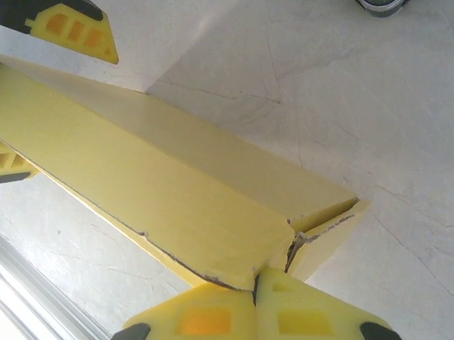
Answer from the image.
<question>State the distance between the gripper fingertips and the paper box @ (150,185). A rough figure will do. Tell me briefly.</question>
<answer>About 5 cm straight-line.</answer>
